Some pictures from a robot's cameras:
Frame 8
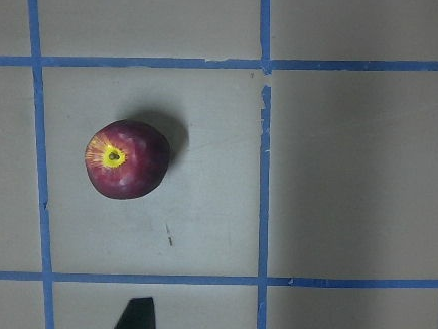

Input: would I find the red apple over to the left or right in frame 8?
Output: left
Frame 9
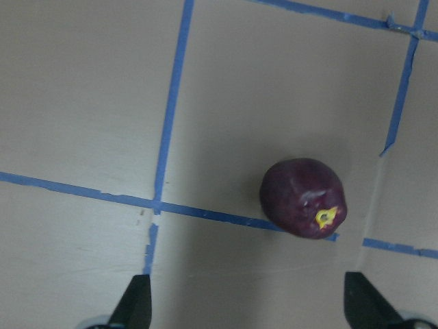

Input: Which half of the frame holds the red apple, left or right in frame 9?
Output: right
